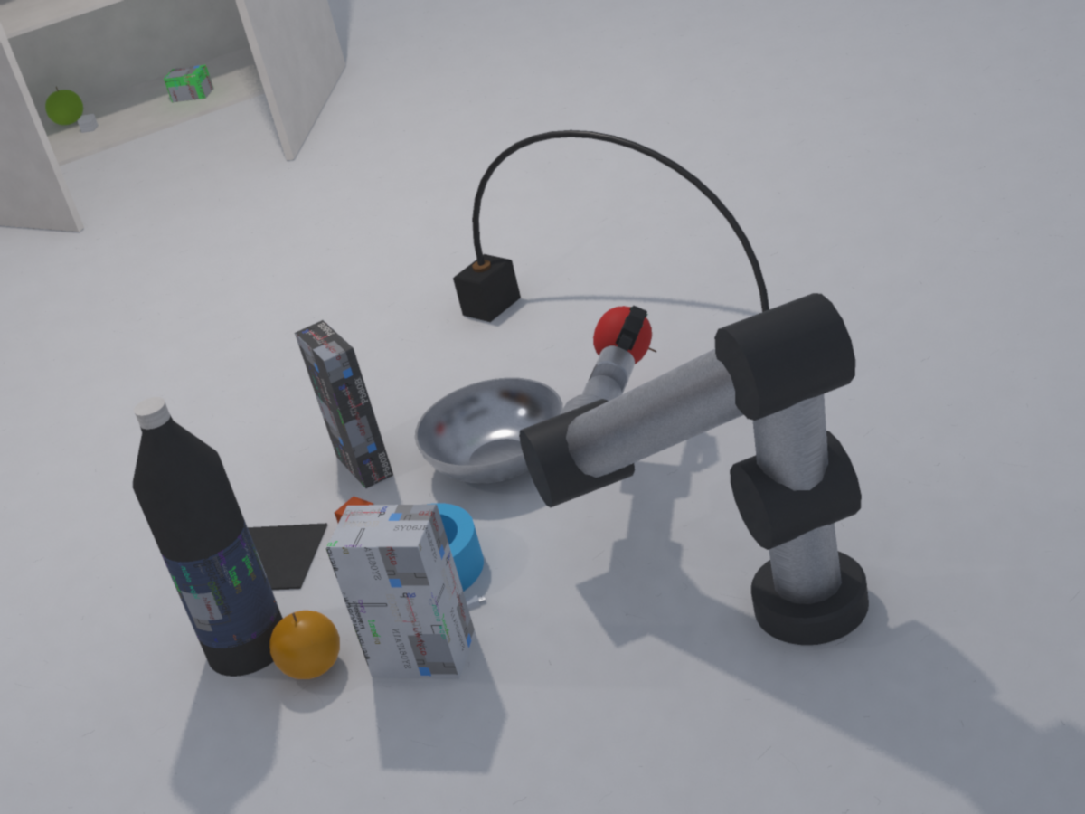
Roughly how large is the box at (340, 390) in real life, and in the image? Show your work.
Real span ≈ 20.1 cm
Edge pixels: (317, 322), (373, 485)
Span in pixels = √((373 - 317)² + (485 - 322)²) = 172 px
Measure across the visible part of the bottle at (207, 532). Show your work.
Real span ≈ 8.7 cm
Edge pixels: (160, 551), (244, 518)
Span in pixels = √((244 - 160)² + (551 - 518)²) = 90 px
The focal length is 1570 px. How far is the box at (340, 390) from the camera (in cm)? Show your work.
Depth = focal length · real span / span in pixels = 1570 · 20.1 / 172 = 183.5 cm
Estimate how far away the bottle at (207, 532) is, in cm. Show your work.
Depth = focal length · real span / span in pixels = 1570 · 8.7 / 90 = 151.8 cm
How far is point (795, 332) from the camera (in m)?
1.31
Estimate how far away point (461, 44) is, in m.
3.00
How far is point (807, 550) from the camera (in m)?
1.45
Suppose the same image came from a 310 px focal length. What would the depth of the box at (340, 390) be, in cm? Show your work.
Depth = focal length · real span / span in pixels = 310 · 20.1 / 172 = 36.2 cm
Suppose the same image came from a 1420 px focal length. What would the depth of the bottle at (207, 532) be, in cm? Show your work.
Depth = focal length · real span / span in pixels = 1420 · 8.7 / 90 = 137.3 cm
